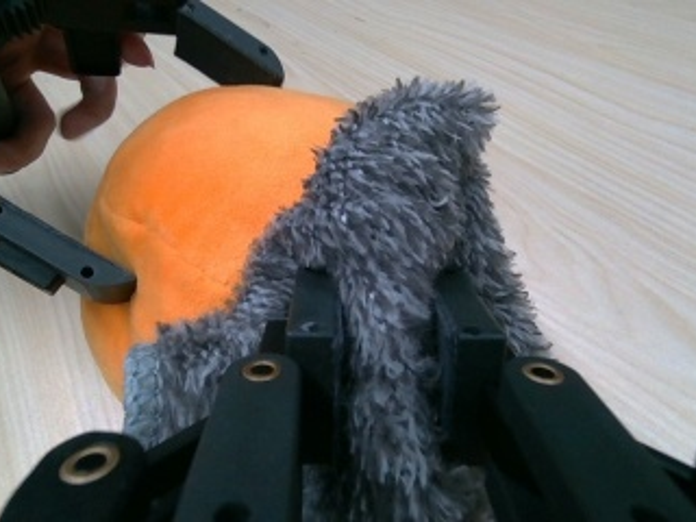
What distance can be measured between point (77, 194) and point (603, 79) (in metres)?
0.328

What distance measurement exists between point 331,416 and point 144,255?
0.289 ft

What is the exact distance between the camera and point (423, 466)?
0.073m

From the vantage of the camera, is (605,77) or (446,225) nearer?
(446,225)

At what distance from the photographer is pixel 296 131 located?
4.68 inches

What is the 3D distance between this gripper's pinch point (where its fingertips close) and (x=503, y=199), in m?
0.149

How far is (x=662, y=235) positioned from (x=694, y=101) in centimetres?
11.5

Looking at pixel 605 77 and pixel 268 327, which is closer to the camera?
pixel 268 327

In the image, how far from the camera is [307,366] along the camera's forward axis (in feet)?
0.232

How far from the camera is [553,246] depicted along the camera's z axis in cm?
21.4

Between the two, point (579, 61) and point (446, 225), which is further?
point (579, 61)

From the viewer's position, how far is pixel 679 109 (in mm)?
269

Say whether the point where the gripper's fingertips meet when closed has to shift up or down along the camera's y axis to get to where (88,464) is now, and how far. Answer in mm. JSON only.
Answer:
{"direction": "down", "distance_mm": 18}

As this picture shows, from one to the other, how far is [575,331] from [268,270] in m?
0.140

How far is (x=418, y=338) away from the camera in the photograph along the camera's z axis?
8.1 centimetres

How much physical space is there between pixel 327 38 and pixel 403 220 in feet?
1.102

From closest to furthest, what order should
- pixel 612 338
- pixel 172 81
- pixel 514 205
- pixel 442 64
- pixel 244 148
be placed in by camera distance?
1. pixel 244 148
2. pixel 612 338
3. pixel 514 205
4. pixel 442 64
5. pixel 172 81

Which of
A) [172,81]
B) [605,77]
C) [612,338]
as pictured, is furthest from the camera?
[172,81]

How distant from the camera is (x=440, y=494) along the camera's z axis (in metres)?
0.074

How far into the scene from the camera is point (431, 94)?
9.0cm

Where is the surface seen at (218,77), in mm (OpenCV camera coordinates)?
(-50, -70, 178)

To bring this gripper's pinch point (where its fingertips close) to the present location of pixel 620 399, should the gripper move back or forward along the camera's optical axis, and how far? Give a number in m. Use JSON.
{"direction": "forward", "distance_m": 0.055}

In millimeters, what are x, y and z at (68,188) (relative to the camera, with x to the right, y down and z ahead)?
(-170, -44, 280)

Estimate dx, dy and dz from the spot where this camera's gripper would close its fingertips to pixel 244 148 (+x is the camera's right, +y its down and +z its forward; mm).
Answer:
(-30, -35, 5)

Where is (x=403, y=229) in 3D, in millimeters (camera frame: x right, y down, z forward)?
(10, -6, 85)

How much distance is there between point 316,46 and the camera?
1.200 ft

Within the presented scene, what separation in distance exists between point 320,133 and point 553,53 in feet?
0.900
